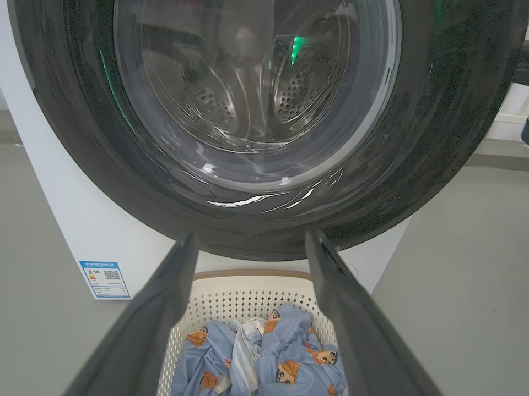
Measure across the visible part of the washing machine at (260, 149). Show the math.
Physical span ≈ 56.3 cm
Opposite edges: (26, 149), (473, 149)
Apparent span = 473 − 26 = 447 px
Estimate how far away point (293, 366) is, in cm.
38.8
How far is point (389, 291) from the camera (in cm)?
62.8
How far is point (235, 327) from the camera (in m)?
0.488
